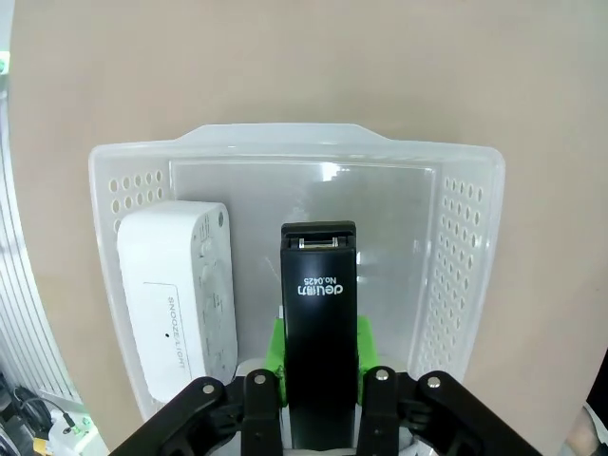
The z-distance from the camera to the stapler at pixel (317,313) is 12.3 cm.
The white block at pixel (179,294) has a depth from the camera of 17.8 cm.
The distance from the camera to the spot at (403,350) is 25.2 cm.
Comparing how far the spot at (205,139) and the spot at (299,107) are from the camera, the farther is the spot at (299,107).
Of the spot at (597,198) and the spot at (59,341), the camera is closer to the spot at (597,198).
